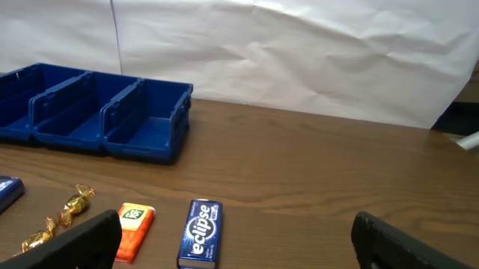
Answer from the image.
> Which direction, left or right, aligns the end effector with the blue wrapper at column 200, row 242?
Left.
> How far the fingers are from the orange box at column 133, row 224?
0.041m.
> Forward distance along the gripper's pointing direction, fingertips to the blue wrapper at column 200, row 242?
0.091m.
> For the gripper to line up with the blue wrapper at column 200, row 242, what vertical move in the gripper's own frame is needed?
0.135m down.
